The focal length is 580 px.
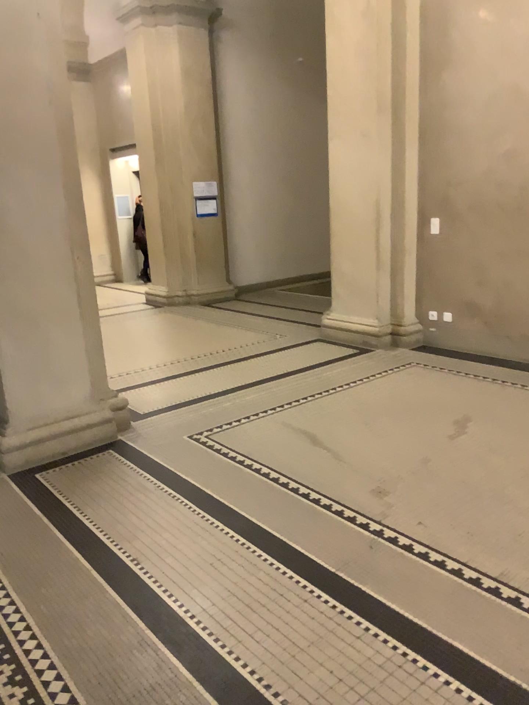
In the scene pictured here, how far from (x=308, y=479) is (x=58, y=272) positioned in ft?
6.37

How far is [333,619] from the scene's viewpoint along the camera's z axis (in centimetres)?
207

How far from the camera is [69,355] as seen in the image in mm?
3686

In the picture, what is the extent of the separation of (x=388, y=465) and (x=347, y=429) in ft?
1.77

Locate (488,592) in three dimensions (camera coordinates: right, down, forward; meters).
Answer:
(0.84, 0.92, 2.17)

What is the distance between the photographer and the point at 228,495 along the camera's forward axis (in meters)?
3.01

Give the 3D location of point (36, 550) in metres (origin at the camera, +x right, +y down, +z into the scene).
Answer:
(-1.02, 0.92, 2.61)

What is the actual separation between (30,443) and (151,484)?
34.6 inches

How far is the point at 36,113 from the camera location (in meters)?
3.29

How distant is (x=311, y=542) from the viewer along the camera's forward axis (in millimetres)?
2553

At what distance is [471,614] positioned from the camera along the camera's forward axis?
6.77ft

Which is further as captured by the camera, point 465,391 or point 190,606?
point 465,391

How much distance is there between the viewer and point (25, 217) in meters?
3.37

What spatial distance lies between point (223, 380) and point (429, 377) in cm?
168

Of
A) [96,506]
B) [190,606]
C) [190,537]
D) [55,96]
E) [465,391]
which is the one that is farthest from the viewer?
[465,391]

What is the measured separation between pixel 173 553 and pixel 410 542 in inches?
40.5

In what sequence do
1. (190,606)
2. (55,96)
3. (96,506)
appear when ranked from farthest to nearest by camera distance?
(55,96) → (96,506) → (190,606)

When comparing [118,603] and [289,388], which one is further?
[289,388]

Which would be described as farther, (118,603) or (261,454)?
(261,454)

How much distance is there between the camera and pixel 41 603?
2.23 m

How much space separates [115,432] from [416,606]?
92.7 inches

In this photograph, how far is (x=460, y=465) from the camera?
3213 mm

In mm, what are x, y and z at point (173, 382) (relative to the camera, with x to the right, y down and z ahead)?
(-745, 316, 4824)
